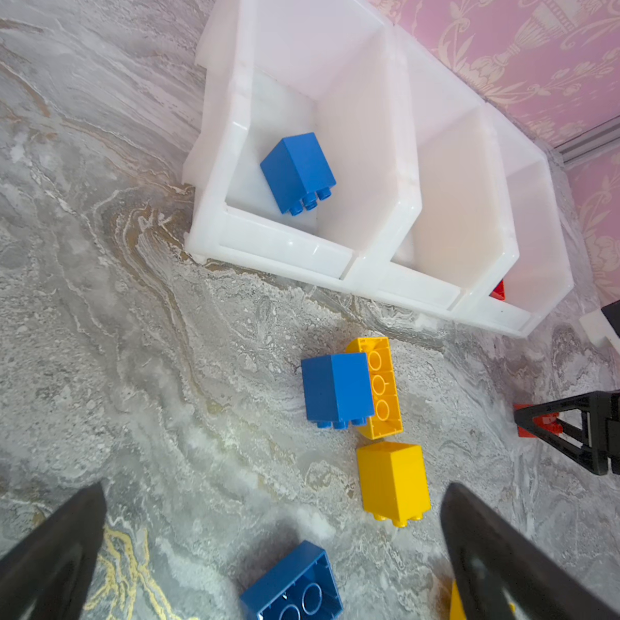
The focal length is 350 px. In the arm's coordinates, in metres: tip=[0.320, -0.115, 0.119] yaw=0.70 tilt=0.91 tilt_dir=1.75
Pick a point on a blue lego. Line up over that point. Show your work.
Blue lego: at (295, 166)
Spot straight below the gripper: (162, 461)
Gap right in the picture ≈ 0.063 m
Gap up in the picture ≈ 0.169 m
Picture right, in the arm's axes = (cos(yaw), sin(yaw)) = (cos(0.70), sin(0.70)) = (0.765, 0.644)
Picture up, in the arm's axes = (-sin(yaw), cos(yaw)) = (-0.644, 0.765)
Move = gap right · picture right + gap up · picture up = 0.063 · (0.765, 0.644) + 0.169 · (-0.644, 0.765) = (-0.061, 0.170) m
New position = tip + move = (0.320, -0.115) + (-0.061, 0.170) = (0.259, 0.055) m
Distance to move = √((-0.061)² + 0.170²) = 0.181 m
Lined up before moving (within 0.02 m)? 0.181 ≥ 0.02, so no
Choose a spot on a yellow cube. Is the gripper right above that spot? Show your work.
Yellow cube: at (392, 463)
Spot straight below the gripper: (162, 461)
Gap right in the picture ≈ 0.139 m
Gap up in the picture ≈ -0.007 m
Picture right, in the arm's axes = (cos(yaw), sin(yaw)) = (cos(0.70), sin(0.70)) = (0.765, 0.644)
Picture up, in the arm's axes = (-sin(yaw), cos(yaw)) = (-0.644, 0.765)
Move = gap right · picture right + gap up · picture up = 0.139 · (0.765, 0.644) + (-0.007) · (-0.644, 0.765) = (0.111, 0.084) m
New position = tip + move = (0.320, -0.115) + (0.111, 0.084) = (0.431, -0.031) m
Distance to move = √(0.111² + 0.084²) = 0.139 m
Lined up (within 0.02 m)? 0.139 ≥ 0.02, so no
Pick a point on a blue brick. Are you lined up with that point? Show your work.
Blue brick: at (334, 375)
Spot straight below the gripper: (162, 461)
Gap right in the picture ≈ 0.092 m
Gap up in the picture ≈ 0.043 m
Picture right, in the arm's axes = (cos(yaw), sin(yaw)) = (cos(0.70), sin(0.70)) = (0.765, 0.644)
Picture up, in the arm's axes = (-sin(yaw), cos(yaw)) = (-0.644, 0.765)
Move = gap right · picture right + gap up · picture up = 0.092 · (0.765, 0.644) + 0.043 · (-0.644, 0.765) = (0.043, 0.092) m
New position = tip + move = (0.320, -0.115) + (0.043, 0.092) = (0.363, -0.023) m
Distance to move = √(0.043² + 0.092²) = 0.102 m
Lined up (within 0.02 m)? 0.102 ≥ 0.02, so no
